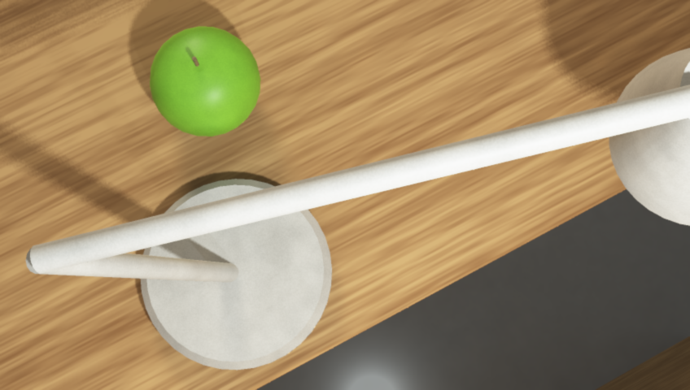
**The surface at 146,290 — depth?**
Estimated at 0.51 meters.

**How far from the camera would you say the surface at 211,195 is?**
I'd say 0.52 meters.

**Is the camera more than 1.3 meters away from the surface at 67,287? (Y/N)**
N

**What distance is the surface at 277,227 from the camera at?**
0.51 meters, roughly.

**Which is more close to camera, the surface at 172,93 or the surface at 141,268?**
Going with the surface at 141,268.

